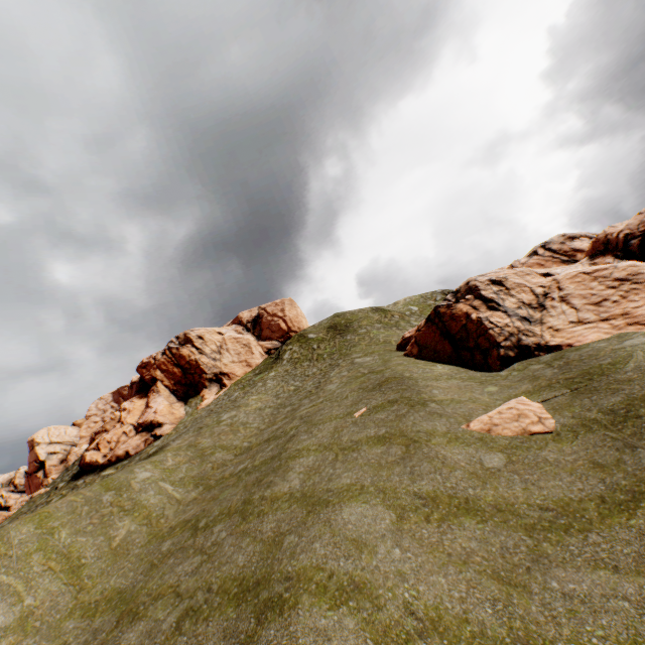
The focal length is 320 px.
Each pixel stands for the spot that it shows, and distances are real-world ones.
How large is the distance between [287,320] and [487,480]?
142 ft

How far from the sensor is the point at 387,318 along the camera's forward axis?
41312 mm

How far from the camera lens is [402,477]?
10.8 meters

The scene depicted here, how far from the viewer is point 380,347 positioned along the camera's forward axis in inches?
1271

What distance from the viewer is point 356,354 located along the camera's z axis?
106 feet

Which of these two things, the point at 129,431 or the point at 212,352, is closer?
the point at 129,431

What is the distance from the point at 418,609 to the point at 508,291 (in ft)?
65.7

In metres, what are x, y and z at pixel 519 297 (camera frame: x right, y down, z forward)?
(12.74, -1.60, 20.86)

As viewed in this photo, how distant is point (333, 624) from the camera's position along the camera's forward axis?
262 inches

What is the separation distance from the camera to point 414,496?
977 centimetres

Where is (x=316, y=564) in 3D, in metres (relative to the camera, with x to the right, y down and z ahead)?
(-0.14, 6.12, 8.14)

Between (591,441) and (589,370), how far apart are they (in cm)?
469

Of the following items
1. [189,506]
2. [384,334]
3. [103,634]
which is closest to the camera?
[103,634]

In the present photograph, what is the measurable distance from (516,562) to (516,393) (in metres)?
8.61

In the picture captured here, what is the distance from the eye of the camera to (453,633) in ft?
20.1

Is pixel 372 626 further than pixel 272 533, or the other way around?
pixel 272 533

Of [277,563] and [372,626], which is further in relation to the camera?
[277,563]

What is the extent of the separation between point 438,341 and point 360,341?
13693mm

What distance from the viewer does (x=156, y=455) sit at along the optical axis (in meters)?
25.1

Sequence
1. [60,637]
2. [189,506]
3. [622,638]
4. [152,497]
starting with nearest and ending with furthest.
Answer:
[622,638]
[60,637]
[189,506]
[152,497]

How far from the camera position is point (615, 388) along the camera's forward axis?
1102cm

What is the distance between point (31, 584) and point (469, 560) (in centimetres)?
1602

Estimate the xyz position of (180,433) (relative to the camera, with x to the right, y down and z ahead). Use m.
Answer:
(-13.47, 10.60, 30.69)
